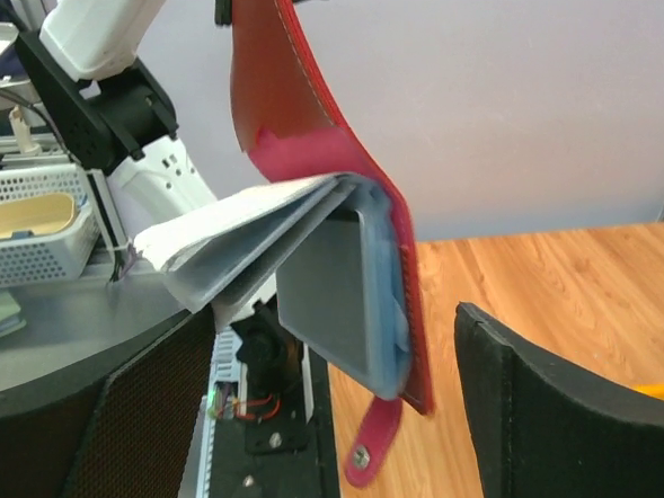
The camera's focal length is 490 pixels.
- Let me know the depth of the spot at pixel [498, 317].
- 691 millimetres
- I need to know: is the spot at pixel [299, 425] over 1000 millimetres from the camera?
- no
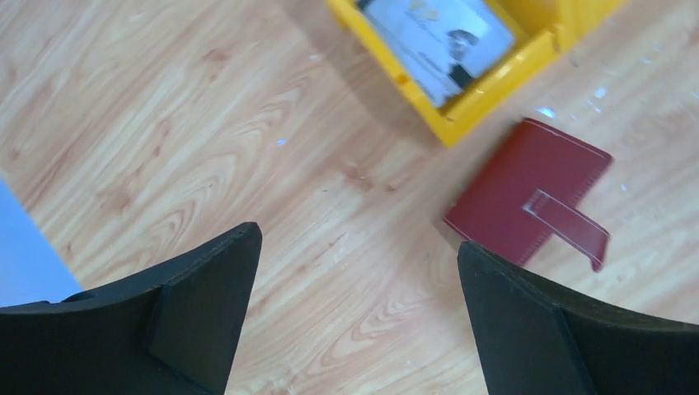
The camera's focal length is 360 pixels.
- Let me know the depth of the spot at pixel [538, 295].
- 87 millimetres
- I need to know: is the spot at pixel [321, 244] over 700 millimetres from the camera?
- no
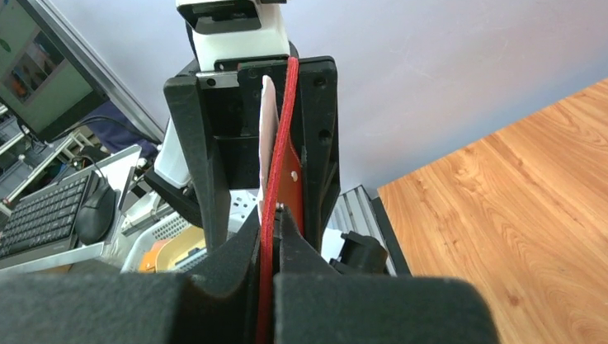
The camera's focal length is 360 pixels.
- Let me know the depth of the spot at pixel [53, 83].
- 546 millimetres
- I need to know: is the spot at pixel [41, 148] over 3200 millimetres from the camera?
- yes
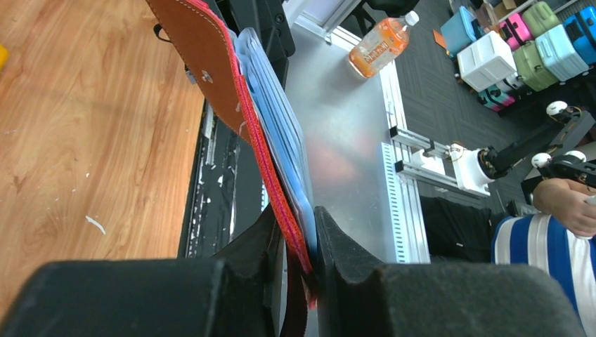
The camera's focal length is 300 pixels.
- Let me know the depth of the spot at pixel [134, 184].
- 446 millimetres
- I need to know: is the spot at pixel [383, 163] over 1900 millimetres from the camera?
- no
